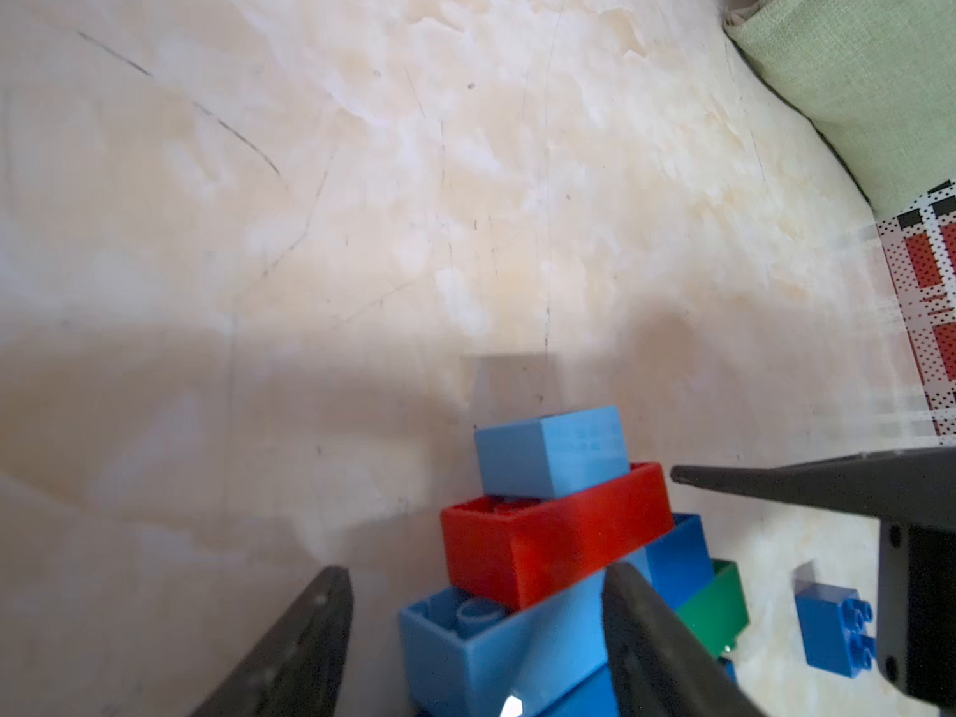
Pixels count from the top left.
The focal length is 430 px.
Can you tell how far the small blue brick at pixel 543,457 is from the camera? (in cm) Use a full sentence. The distance between the camera and the small blue brick at pixel 543,457 comes out to 11.4 centimeters.
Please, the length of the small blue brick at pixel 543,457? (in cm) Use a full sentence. The physical length of the small blue brick at pixel 543,457 comes to roughly 4.3 centimeters.
